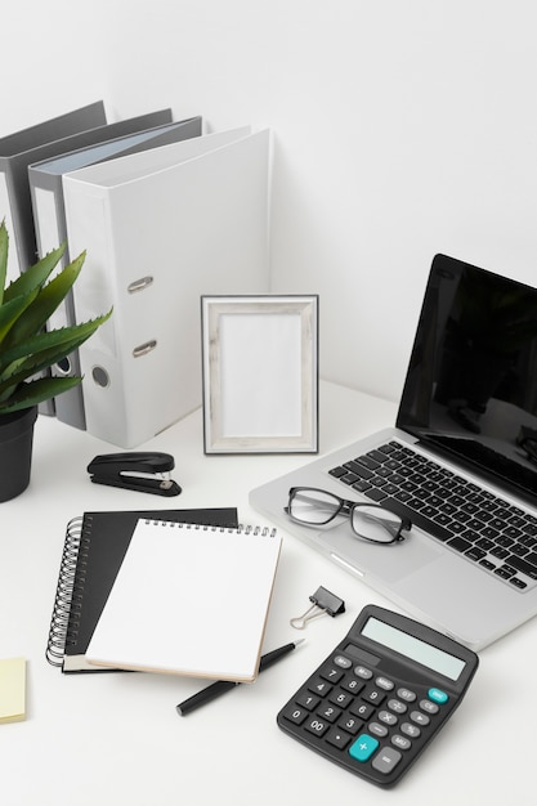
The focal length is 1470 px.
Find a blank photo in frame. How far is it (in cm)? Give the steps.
Position in the image: (260, 374)
Opposite edges: (259, 295), (262, 452)
Size in the image = √((262 − 259)² + (452 − 295)²) = 157 px
Actual size ≈ 18.7 cm
Distance = focal length × actual size / size in the image = 1470 × 18.7 / 157 = 175.1 cm
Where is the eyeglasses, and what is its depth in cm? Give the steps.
Position in the image: (358, 514)
Opposite edges: (289, 498), (410, 528)
Size in the image = √((410 − 289)² + (528 − 498)²) = 125 px
Actual size ≈ 13.5 cm
Distance = focal length × actual size / size in the image = 1470 × 13.5 / 125 = 158.8 cm
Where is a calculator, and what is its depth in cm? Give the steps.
Position in the image: (380, 695)
Opposite edges: (310, 747), (455, 641)
Size in the image = √((455 − 310)² + (747 − 641)²) = 180 px
Actual size ≈ 16.6 cm
Distance = focal length × actual size / size in the image = 1470 × 16.6 / 180 = 135.6 cm
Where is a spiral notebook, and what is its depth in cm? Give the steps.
Position in the image: (189, 600)
Opposite edges: (86, 657), (280, 549)
Size in the image = √((280 − 86)² + (657 − 549)²) = 222 px
Actual size ≈ 22.1 cm
Distance = focal length × actual size / size in the image = 1470 × 22.1 / 222 = 146.3 cm
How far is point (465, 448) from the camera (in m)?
1.69
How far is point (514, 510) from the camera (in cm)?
160.6
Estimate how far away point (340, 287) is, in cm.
190.7
